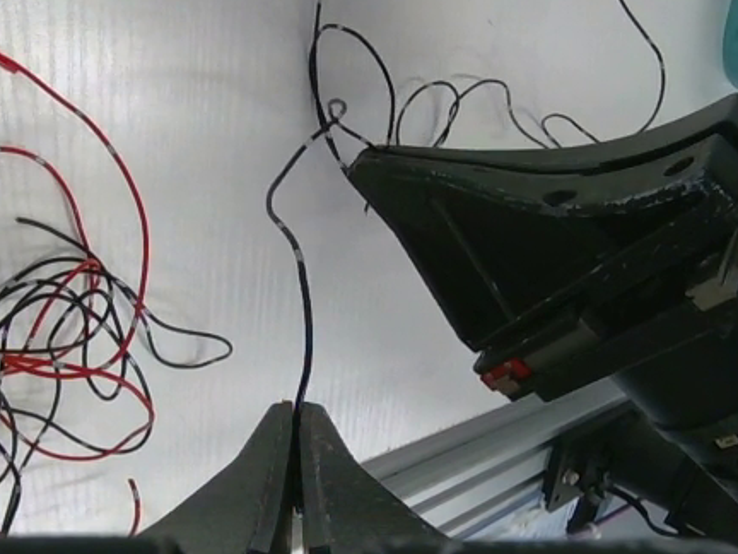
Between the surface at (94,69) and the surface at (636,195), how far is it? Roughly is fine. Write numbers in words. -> six inches
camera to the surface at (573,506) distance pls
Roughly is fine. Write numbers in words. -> twenty-three inches
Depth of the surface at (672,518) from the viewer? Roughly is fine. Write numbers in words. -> twenty-one inches
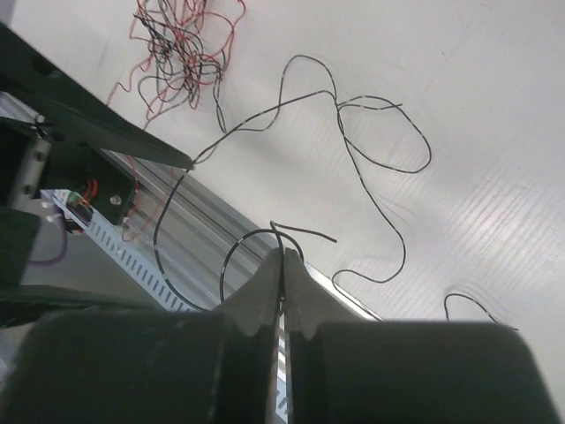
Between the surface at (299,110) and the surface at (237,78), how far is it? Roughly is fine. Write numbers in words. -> three inches
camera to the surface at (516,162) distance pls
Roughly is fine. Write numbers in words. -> eleven inches
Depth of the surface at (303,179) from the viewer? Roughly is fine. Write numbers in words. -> fourteen inches
